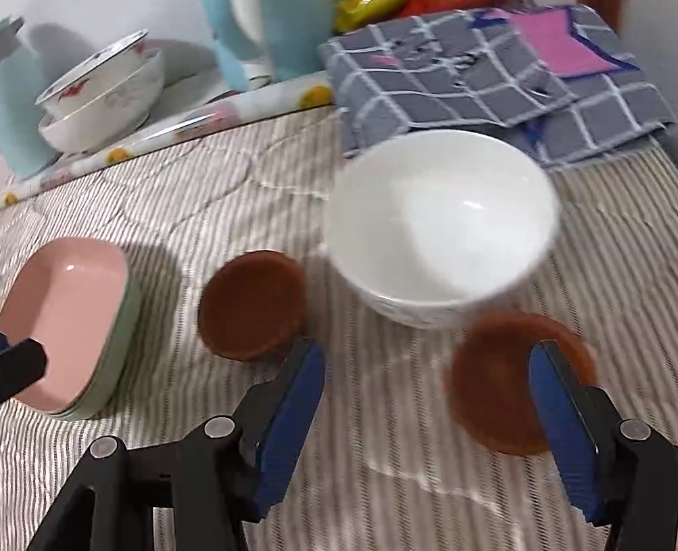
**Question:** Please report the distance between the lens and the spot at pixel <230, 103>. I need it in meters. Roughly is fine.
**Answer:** That's 0.39 meters.

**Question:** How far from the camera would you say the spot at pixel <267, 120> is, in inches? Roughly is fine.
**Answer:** It's roughly 16 inches from the lens.

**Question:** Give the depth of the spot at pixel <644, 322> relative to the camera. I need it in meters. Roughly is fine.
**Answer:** That's 0.19 meters.

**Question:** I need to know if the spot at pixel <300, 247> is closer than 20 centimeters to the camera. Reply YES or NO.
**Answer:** NO

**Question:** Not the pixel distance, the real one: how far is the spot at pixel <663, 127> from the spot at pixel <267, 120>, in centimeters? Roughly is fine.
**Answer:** The distance is about 36 centimeters.

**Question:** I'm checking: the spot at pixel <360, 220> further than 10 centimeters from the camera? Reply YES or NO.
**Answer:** YES

